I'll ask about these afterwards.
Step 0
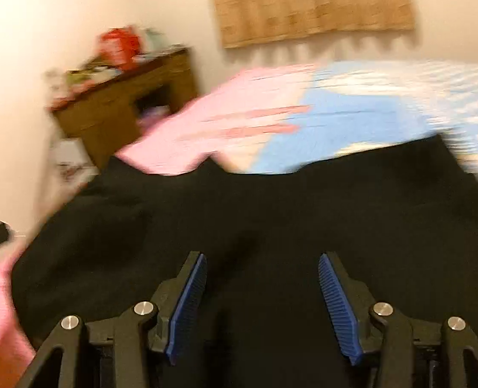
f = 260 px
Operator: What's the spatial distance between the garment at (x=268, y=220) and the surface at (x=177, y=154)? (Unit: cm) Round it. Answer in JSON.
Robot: {"result_cm": 32}
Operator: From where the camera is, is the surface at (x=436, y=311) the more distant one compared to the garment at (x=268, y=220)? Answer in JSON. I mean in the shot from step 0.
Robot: {"result": false}
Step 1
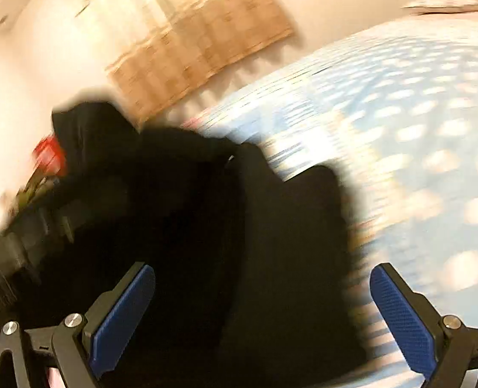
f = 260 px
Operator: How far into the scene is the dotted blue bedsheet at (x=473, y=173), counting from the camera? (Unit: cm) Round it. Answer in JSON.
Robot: {"result_cm": 15}
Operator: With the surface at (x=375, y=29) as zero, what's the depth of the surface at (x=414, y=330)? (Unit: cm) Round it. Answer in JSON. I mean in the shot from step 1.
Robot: {"result_cm": -75}
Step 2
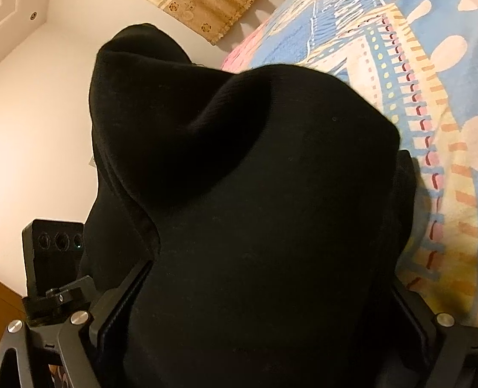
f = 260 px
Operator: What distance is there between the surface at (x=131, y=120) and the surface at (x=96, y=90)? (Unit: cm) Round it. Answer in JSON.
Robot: {"result_cm": 2}
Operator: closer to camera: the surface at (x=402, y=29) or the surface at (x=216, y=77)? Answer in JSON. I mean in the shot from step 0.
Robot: {"result": "surface at (x=402, y=29)"}
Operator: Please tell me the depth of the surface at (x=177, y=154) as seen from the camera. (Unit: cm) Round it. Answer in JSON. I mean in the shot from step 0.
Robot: {"result_cm": 48}
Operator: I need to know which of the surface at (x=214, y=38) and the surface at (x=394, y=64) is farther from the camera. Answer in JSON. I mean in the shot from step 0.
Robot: {"result": "surface at (x=214, y=38)"}
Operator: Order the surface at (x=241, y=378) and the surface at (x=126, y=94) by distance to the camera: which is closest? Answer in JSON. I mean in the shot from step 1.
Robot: {"result": "surface at (x=241, y=378)"}
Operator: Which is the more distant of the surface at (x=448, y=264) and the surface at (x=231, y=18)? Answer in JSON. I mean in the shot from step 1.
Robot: {"result": "surface at (x=231, y=18)"}
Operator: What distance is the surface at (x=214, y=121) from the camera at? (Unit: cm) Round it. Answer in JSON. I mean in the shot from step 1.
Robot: {"result_cm": 82}
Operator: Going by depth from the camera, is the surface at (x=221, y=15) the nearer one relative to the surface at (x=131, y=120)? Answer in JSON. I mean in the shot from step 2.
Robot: {"result": false}
